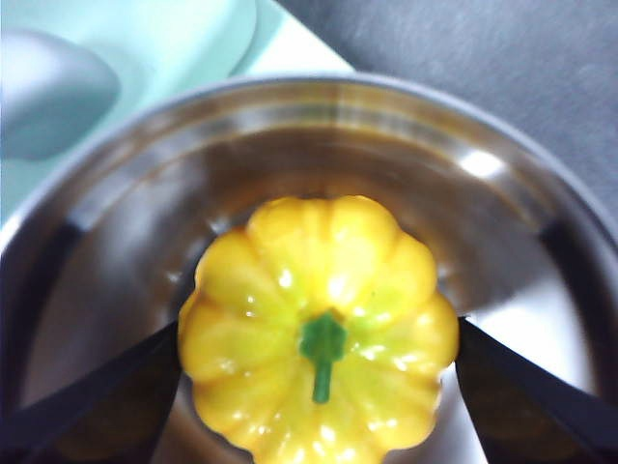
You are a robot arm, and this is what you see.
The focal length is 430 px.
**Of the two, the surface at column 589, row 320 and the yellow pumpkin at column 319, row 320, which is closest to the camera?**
the yellow pumpkin at column 319, row 320

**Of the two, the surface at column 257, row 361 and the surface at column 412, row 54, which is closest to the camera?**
the surface at column 257, row 361

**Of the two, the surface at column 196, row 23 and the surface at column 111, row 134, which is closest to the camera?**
the surface at column 111, row 134

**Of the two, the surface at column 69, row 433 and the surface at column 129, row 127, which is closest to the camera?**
the surface at column 69, row 433

